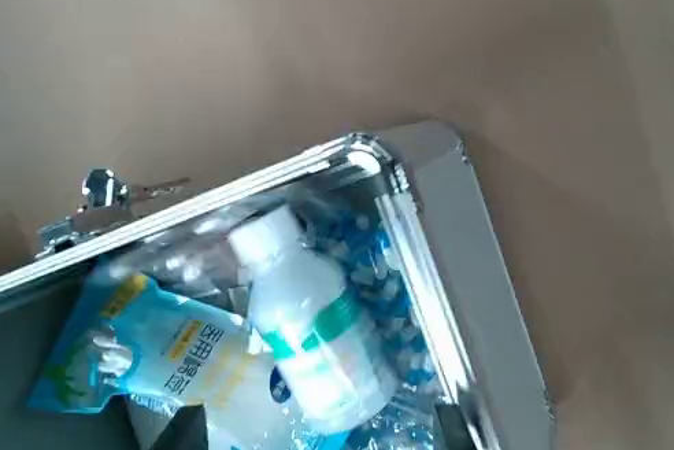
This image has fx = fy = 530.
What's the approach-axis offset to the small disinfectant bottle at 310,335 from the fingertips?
6.0cm

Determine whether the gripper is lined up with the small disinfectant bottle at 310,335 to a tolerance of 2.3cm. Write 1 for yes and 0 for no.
1

